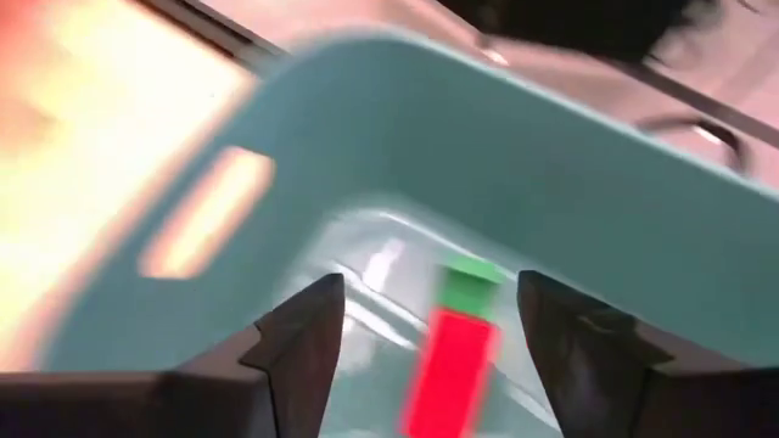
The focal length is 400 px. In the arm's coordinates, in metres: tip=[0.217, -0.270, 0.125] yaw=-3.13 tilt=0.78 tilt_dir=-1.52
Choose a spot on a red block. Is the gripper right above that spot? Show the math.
Red block: pixel (450, 358)
Going straight down, the gripper lands at: (418, 345)
Offset right in the image: about 0.012 m
Offset up in the image: about -0.012 m
Image right, in the arm's axes = (cos(yaw), sin(yaw)) = (cos(-3.13), sin(-3.13)) = (-1.000, -0.012)
Image up, in the arm's axes = (-sin(yaw), cos(yaw)) = (0.012, -1.000)
Move = offset right * image right + offset up * image up = 0.012 * (-1.000, -0.012) + (-0.012) * (0.012, -1.000) = (-0.012, 0.012) m
Target = tip + move = (0.217, -0.270) + (-0.012, 0.012) = (0.205, -0.258) m
Distance to move = sqrt((-0.012)^2 + 0.012^2) = 0.017 m
Lined up (within 0.02 m)? 0.017 < 0.02, so yes
